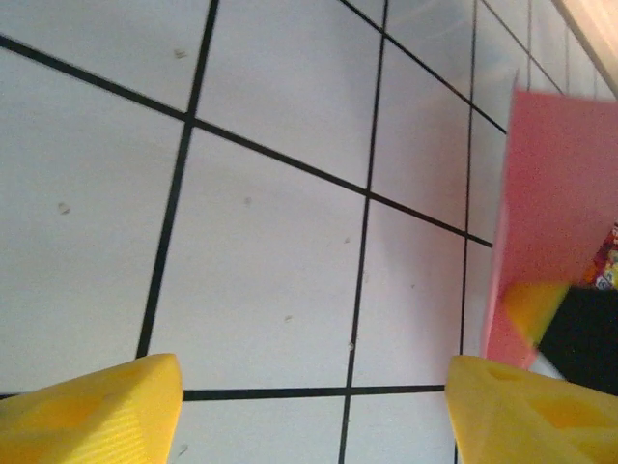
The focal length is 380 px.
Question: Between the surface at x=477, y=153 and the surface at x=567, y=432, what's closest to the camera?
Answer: surface at x=567, y=432

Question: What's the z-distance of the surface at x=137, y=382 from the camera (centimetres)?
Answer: 7.5

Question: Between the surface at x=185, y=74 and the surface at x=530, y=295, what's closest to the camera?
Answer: surface at x=185, y=74

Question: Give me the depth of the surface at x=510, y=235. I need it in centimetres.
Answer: 20.5

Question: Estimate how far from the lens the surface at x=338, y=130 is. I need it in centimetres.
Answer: 19.4

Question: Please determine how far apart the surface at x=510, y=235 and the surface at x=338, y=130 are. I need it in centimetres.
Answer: 10.8

